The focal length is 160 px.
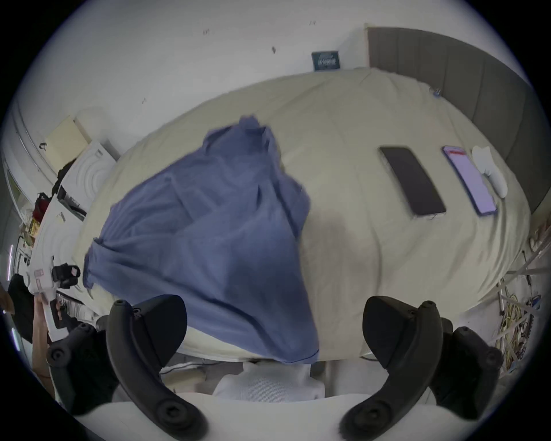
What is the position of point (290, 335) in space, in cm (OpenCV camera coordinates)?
(1.5, 11.5, 13.7)

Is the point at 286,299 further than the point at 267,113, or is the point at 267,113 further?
the point at 267,113

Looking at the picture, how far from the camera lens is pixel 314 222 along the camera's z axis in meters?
0.195

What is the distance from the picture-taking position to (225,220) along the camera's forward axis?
222mm

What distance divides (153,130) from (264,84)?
38.94 inches

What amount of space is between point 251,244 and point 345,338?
15.0 cm

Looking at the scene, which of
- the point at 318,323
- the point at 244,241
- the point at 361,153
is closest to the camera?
the point at 318,323

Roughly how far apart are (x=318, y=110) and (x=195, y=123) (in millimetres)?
476

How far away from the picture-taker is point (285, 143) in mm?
285

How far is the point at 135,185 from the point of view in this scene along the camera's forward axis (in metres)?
0.393

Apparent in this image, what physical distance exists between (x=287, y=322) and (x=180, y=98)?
1341 mm

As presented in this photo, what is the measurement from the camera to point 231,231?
0.210 m

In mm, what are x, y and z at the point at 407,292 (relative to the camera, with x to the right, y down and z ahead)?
(141, 77, 126)

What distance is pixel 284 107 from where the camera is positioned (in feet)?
1.227

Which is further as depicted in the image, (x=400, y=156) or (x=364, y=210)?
(x=400, y=156)

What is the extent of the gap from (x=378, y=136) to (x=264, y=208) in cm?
25.8

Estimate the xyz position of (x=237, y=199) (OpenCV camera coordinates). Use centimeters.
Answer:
(-5.6, -3.1, 23.3)

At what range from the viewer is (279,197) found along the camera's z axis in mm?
217

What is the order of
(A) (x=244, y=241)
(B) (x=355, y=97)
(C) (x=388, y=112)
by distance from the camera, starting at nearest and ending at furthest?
(A) (x=244, y=241), (C) (x=388, y=112), (B) (x=355, y=97)

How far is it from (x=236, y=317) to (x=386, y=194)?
0.792 feet

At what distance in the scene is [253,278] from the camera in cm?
17.5

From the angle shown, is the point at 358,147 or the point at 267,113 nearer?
the point at 358,147

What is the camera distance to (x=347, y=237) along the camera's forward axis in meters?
0.175
